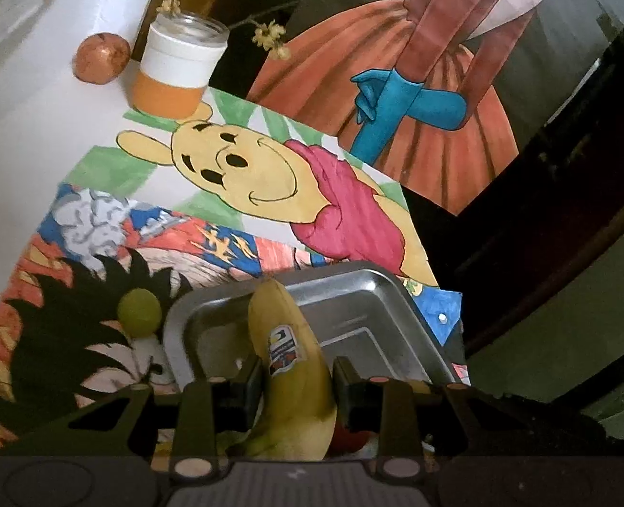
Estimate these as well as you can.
### Depth to the surface at (406, 265), please.
(1) 603 millimetres (2) 380 millimetres
2

### Depth to the surface at (129, 8), please.
(1) 192 millimetres (2) 116 millimetres (3) 70 millimetres (4) 319 millimetres
4

### Depth to the surface at (400, 445), please.
(1) 32 millimetres (2) 46 millimetres (3) 66 millimetres
3

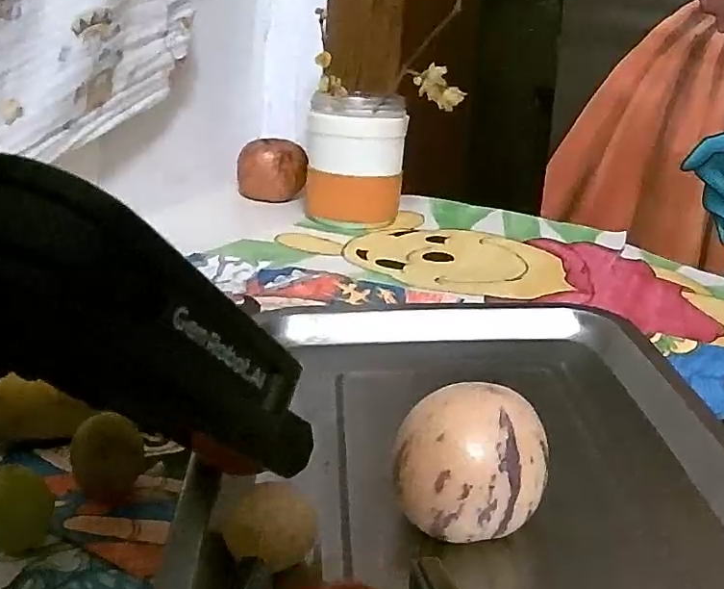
### Depth to the surface at (666, 329), please.
(1) 430 millimetres (2) 264 millimetres
1

### Depth to the surface at (14, 235), please.
(1) 103 millimetres (2) 176 millimetres
1

### Depth to the surface at (235, 88), please.
(1) 672 millimetres (2) 1104 millimetres (3) 1814 millimetres
1

